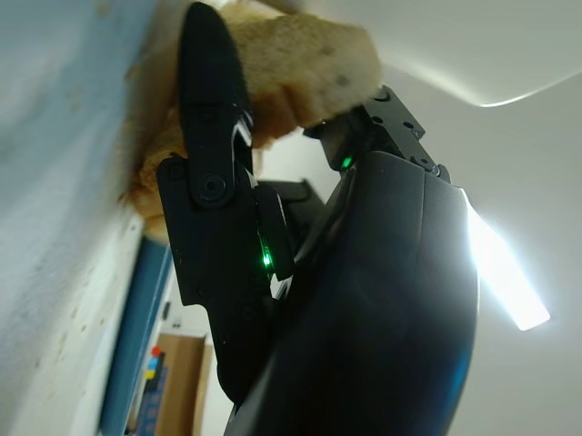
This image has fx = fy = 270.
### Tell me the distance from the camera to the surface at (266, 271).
76 millimeters

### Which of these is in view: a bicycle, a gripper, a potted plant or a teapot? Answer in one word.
Gripper

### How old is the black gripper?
I can't tell the gripper's age from the photo.

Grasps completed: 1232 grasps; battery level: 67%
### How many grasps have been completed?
1232 grasps

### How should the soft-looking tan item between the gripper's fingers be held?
Gently, with a light grip.

